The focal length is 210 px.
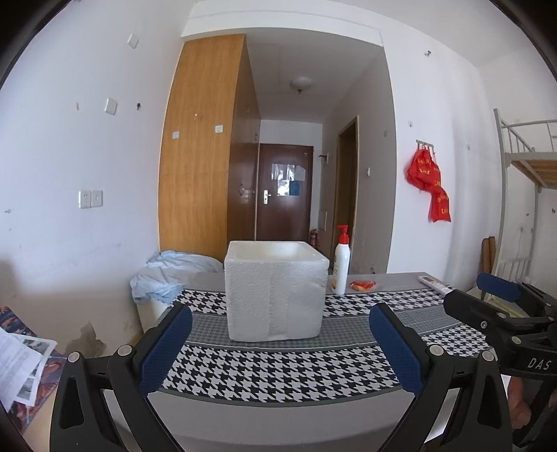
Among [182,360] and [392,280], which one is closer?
[182,360]

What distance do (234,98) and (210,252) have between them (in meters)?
1.244

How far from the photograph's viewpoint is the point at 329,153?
3.291 metres

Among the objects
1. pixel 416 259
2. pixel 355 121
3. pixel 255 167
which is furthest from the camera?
pixel 255 167

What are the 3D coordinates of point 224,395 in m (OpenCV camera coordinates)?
(-0.079, 0.219, 0.241)

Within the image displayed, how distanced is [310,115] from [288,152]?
0.848 m

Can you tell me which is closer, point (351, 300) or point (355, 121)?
point (351, 300)

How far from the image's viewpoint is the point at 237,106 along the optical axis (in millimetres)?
1497

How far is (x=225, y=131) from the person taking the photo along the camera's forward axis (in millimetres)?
1424

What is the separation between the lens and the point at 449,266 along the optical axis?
1.596 m

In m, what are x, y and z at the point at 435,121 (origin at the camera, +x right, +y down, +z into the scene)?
(1.399, -1.089, 1.314)

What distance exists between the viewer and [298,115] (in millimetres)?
3445

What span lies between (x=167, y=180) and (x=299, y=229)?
2986 mm

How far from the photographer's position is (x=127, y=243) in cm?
112.6

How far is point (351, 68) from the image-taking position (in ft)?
5.637

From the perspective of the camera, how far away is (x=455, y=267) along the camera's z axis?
5.260 ft

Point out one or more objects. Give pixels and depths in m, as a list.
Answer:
- foam box (275, 296): 0.359 m

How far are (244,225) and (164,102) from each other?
65.49 inches
